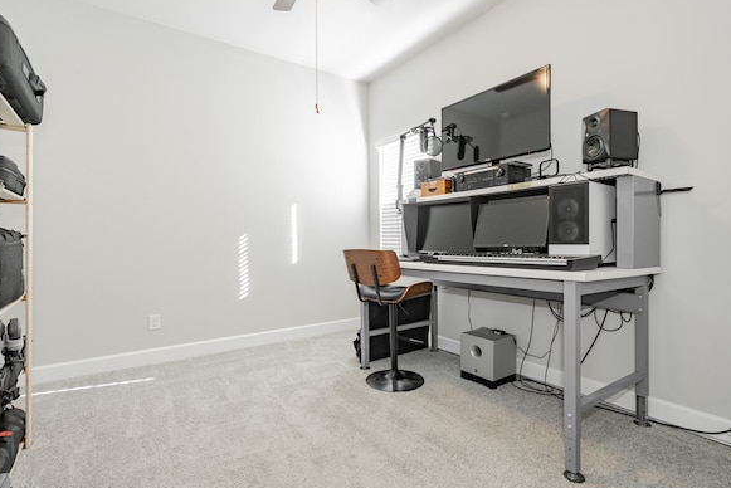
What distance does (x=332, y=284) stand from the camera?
3.93m

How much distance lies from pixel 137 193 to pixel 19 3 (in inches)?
55.2

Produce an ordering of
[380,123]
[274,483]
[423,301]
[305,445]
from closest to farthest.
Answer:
1. [274,483]
2. [305,445]
3. [423,301]
4. [380,123]

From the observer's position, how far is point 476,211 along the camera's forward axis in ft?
8.43

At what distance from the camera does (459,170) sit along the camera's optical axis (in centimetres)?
291

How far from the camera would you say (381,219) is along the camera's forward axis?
4089 millimetres

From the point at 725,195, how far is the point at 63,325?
401cm

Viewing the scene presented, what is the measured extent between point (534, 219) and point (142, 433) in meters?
2.40

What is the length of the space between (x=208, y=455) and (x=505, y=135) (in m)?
2.36

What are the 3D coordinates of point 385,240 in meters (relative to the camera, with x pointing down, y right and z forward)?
(-0.03, 0.21, 4.04)

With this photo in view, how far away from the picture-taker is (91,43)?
2.78m

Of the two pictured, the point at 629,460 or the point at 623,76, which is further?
the point at 623,76

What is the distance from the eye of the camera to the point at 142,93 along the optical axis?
9.76ft

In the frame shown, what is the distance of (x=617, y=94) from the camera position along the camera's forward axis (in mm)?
2142

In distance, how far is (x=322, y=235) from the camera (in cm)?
389

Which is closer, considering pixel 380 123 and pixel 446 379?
pixel 446 379

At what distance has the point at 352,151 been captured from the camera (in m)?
4.11

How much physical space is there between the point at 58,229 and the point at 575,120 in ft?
11.6

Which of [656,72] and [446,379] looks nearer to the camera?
[656,72]

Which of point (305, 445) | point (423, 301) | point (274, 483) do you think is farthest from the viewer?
point (423, 301)

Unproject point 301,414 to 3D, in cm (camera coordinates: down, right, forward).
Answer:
(94, -35, 210)

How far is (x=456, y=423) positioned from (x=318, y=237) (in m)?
2.34

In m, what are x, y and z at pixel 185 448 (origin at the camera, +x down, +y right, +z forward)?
(0.95, -0.84, 1.78)
